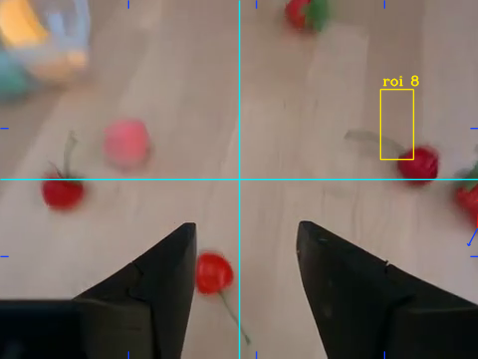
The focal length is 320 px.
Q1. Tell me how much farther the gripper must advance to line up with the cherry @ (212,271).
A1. 6.0 cm

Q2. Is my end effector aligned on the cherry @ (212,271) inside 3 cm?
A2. No

